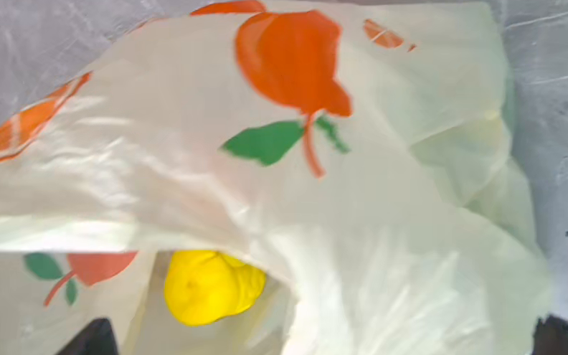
How far does the spot at pixel 290,342 lie from the point of view of this shot? Report lengths in meters. Round it. Leave out the unit.

0.16

Compute the depth of the spot at pixel 567,233 in camera coordinates. Report lengths in meters. Round it. Leave out the unit.

0.31

What is the depth value of the spot at pixel 71,348? Report lengths in meters. Round it. Leave out the unit.

0.09

From the spot at pixel 47,130, how far is the spot at pixel 290,342? Report lengths in meters. Round it. Leave out the unit.

0.11

Is the gap between the camera and the spot at pixel 36,1 smaller than 1 m? Reply YES or NO.

YES

Distance from camera: which is greater, the spot at pixel 527,325 or the spot at pixel 511,33?

spot at pixel 511,33

distance from the spot at pixel 71,348 to the spot at pixel 511,33? Report lengths in meters. Round it. Leave out the unit.

0.31

